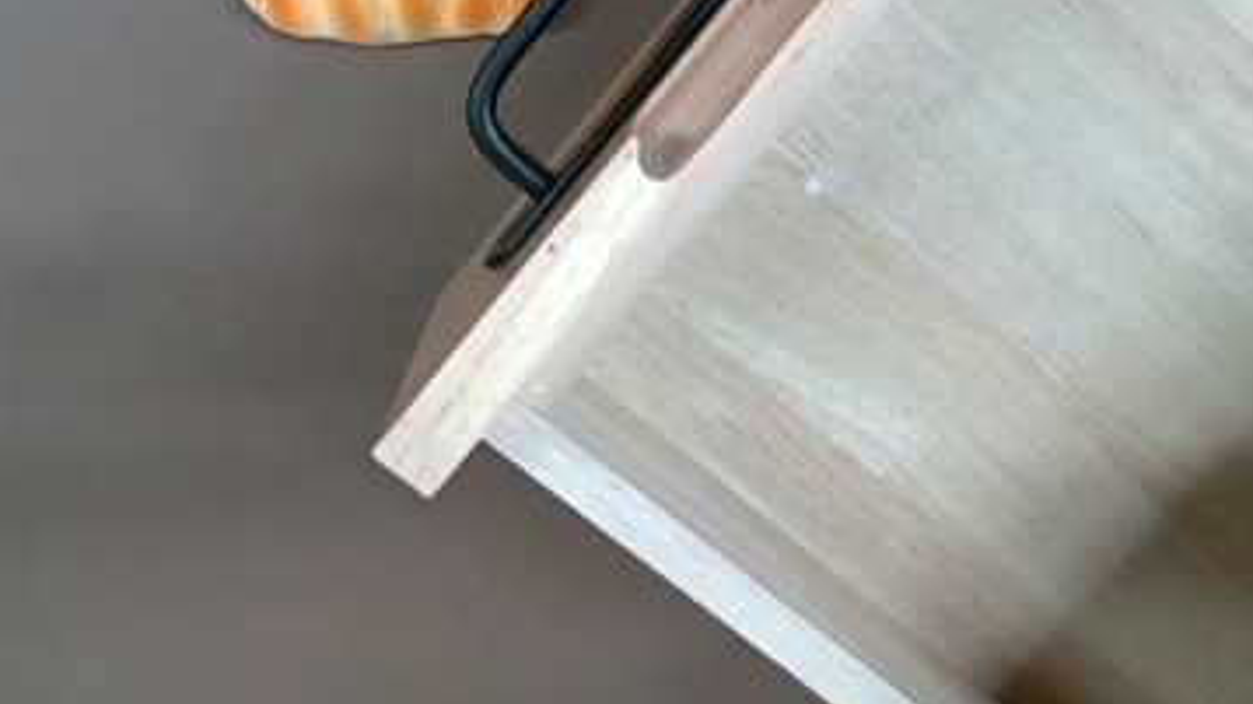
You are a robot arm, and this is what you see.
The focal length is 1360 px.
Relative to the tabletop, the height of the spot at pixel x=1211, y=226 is 194 mm.
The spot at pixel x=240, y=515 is 0 mm above the tabletop.
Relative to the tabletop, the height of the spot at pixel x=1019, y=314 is 195 mm.
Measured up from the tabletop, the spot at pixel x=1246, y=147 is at 194 mm.
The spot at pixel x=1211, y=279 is 195 mm above the tabletop.
